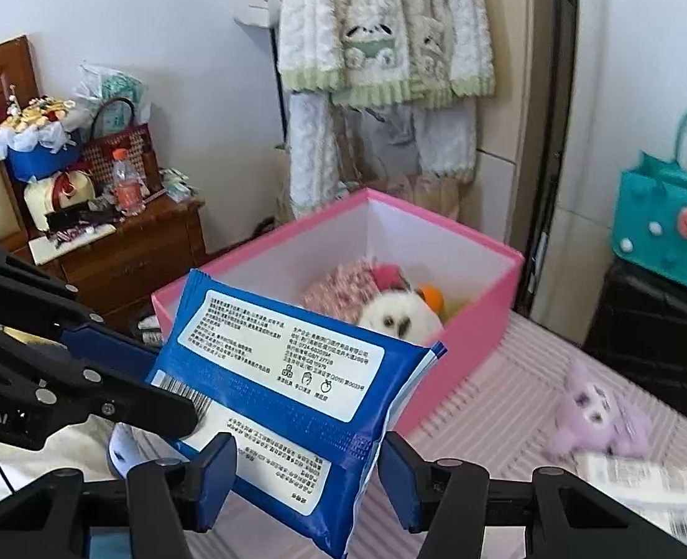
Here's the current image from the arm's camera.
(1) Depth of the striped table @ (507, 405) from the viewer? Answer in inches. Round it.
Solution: 16 in.
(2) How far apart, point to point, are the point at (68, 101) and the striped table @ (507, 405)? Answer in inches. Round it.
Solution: 48 in.
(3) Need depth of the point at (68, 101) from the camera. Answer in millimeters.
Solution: 1004 mm.
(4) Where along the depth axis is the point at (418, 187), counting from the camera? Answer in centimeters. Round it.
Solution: 129 cm.
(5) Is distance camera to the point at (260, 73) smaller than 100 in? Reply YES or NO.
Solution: YES.
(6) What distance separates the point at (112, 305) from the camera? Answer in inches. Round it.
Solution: 44 in.
